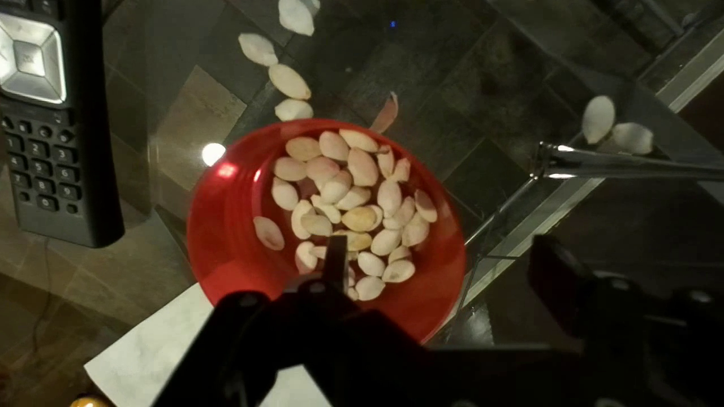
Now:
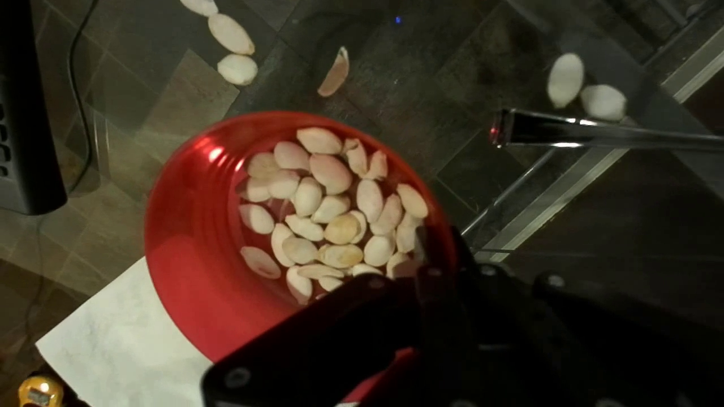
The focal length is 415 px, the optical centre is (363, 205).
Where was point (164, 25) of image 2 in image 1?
[225, 72]
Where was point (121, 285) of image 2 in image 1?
[173, 310]
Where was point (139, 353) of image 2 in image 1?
hidden
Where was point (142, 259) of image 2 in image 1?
[195, 285]
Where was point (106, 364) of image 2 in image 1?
[154, 385]
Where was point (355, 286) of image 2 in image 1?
on the gripper
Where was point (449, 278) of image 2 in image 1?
on the gripper
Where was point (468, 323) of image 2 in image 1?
on the gripper
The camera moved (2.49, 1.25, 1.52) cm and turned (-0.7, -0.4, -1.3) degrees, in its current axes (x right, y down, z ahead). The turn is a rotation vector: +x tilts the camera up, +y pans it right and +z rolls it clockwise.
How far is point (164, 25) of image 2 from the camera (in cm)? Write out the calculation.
Same point in image 1: (225, 72)
Lens distortion: small
Corrected for the turn = (225, 72) rotated by (0.7, 0.4, 1.3) degrees = (231, 64)
Disparity in x = 231 − 164 = 67 px
Pixels from centre = 231 − 363 = -132 px
Depth = (focal length × move right − pixels from centre × move ahead) ÷ disparity = (415 × 2.49 − (-132) × 1.52) ÷ 67 = (1033.35 − (-200.64)) ÷ 67 = 1233.99 ÷ 67 = 18.4 cm
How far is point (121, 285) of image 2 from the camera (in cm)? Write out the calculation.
Same point in image 1: (173, 310)
Lens distortion: small
Corrected for the turn = (173, 310) rotated by (0.7, 0.4, 1.3) degrees = (175, 300)
Disparity in x = 175 − 121 = 54 px
Pixels from centre = 175 − 363 = -188 px
Depth = (focal length × move right − pixels from centre × move ahead) ÷ disparity = (415 × 2.49 − (-188) × 1.52) ÷ 54 = (1033.35 − (-285.76)) ÷ 54 = 1319.11 ÷ 54 = 24.4 cm
